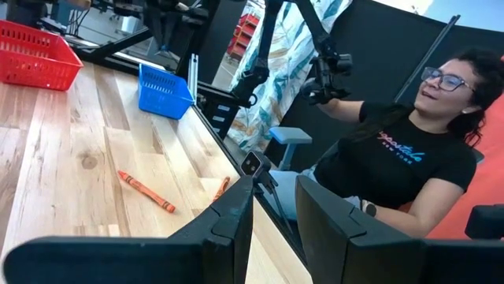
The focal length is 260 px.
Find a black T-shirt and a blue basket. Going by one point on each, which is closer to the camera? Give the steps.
Black T-shirt: pixel (380, 168), depth ≈ 67.7 cm
Blue basket: pixel (165, 99), depth ≈ 53.0 cm
Comparison: 53.0 < 67.7
Answer: blue basket
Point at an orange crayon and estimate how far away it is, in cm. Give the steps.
Position in the image: (127, 177)
Edge pixels: (118, 172), (173, 210)
Size in the image = √((173 - 118)² + (210 - 172)²) = 67 px
Physical size ≈ 9.4 cm
Distance = focal length × physical size / size in the image = 260 × 9.4 / 67 = 36.5 cm
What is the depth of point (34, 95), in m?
0.41
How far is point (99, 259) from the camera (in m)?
0.03
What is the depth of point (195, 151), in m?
0.50
